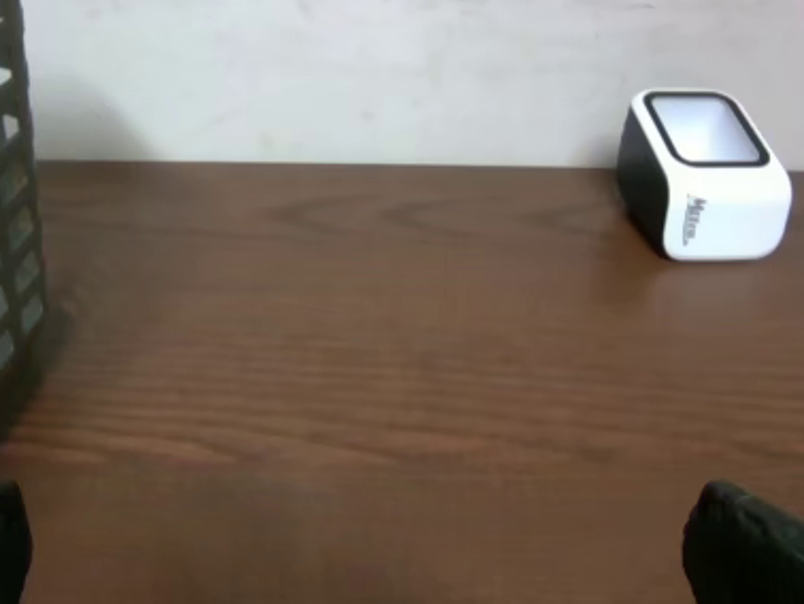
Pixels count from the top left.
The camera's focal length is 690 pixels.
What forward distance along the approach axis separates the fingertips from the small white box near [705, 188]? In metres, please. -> 0.369
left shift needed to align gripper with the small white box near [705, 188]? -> no
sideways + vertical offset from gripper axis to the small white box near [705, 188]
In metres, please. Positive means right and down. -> 0.234, 0.078
